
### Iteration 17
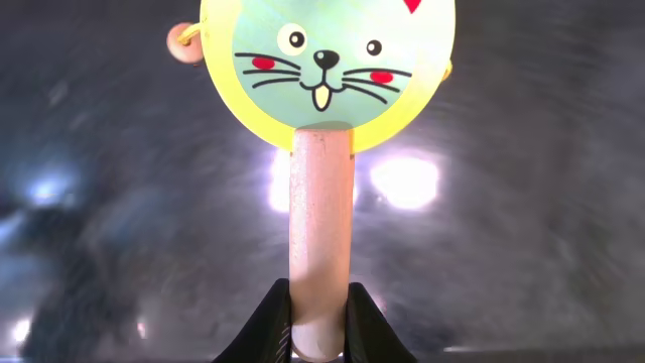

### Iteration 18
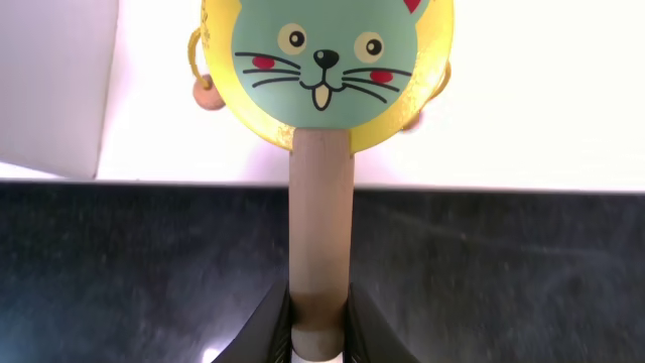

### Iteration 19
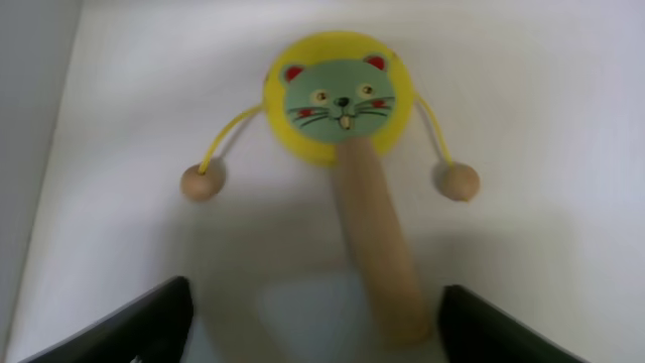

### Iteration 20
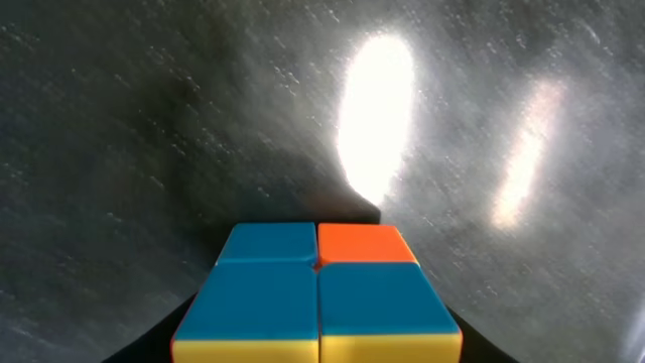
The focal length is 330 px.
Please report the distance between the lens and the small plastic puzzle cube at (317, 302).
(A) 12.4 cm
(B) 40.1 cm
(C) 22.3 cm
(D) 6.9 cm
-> D
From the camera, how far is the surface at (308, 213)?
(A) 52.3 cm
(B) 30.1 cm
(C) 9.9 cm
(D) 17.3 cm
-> C
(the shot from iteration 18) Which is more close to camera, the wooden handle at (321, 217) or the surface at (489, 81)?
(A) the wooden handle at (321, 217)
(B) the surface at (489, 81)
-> A
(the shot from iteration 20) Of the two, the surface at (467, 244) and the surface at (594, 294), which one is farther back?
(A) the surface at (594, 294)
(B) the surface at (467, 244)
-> A
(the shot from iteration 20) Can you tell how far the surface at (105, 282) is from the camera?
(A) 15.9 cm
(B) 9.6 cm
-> B
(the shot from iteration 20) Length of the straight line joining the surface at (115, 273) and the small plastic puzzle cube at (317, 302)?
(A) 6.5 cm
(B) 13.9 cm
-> A
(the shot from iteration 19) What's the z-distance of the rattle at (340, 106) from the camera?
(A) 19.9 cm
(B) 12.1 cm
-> B
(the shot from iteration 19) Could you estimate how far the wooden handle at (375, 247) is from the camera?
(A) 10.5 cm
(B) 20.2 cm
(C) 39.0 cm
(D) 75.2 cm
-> A
